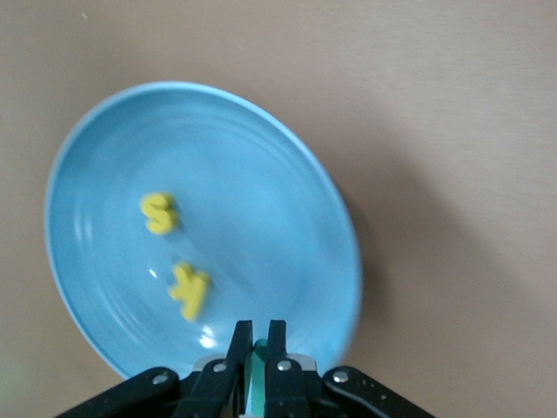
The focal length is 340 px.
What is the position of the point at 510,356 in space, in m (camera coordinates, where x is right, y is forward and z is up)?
(0.119, 0.174, -0.075)

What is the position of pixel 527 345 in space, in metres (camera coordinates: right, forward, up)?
(0.126, 0.170, -0.067)

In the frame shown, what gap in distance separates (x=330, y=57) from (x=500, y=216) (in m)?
0.11

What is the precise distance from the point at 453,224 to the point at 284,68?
117 millimetres

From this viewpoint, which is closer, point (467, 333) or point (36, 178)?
point (467, 333)

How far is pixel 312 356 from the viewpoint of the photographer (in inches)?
7.43

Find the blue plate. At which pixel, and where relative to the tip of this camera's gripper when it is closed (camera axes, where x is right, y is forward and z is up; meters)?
(278, 187), offset (0.009, 0.020, 0.076)

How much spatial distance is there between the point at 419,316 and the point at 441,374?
3.6 cm

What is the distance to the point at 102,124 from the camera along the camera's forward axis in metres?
0.19

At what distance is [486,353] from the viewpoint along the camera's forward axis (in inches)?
6.97

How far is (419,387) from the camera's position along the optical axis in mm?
193

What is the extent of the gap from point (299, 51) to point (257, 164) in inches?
2.40

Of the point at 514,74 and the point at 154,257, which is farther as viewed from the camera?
the point at 154,257

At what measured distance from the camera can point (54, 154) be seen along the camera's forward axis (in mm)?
231

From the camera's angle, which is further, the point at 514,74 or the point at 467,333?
the point at 467,333

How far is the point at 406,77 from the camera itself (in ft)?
0.52

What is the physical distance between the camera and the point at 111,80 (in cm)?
20.5

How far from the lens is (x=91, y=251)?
0.22 meters
